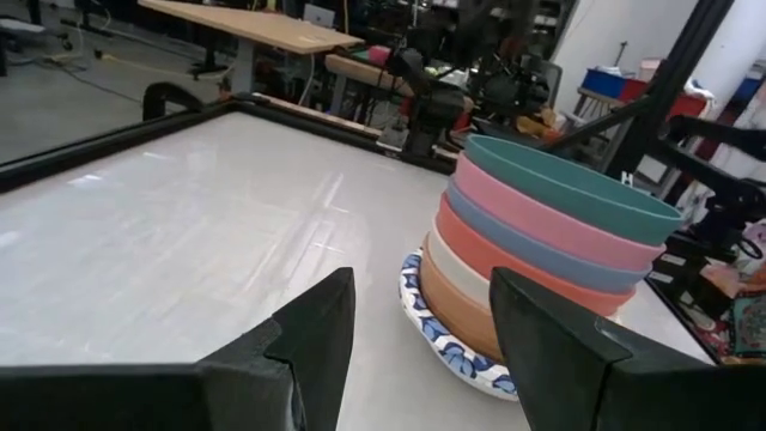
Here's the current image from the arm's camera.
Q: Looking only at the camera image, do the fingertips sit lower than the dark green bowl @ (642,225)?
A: Yes.
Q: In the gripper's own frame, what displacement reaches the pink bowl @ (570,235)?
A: The TCP reaches the pink bowl @ (570,235) after a tool-frame translation of 9.3 centimetres to the right, 2.8 centimetres down and 10.6 centimetres forward.
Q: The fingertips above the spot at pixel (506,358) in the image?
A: Yes.
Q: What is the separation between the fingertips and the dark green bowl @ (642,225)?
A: Around 16.7 centimetres to the dark green bowl @ (642,225).
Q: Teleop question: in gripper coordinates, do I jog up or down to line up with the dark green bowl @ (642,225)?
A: In gripper coordinates, pointing straight at the dark green bowl @ (642,225) requires the gripper to move down.
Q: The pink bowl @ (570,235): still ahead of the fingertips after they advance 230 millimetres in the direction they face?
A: no
